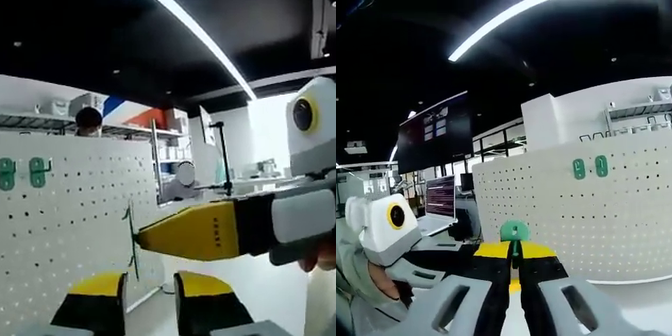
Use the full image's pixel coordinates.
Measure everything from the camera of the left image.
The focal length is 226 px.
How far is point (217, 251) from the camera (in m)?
0.094
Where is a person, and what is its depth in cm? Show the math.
Location: (86, 120)
Edge pixels: (74, 121), (102, 121)
Size in the image = 102 − 74 = 28 px
Physical size ≈ 22.6 cm
Distance = focal length × physical size ÷ size in the image = 226 × 22.6 ÷ 28 = 182.4 cm
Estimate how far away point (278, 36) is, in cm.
272.1
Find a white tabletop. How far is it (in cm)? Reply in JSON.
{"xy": [154, 333], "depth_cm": 33.3}
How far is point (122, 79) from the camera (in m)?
3.643
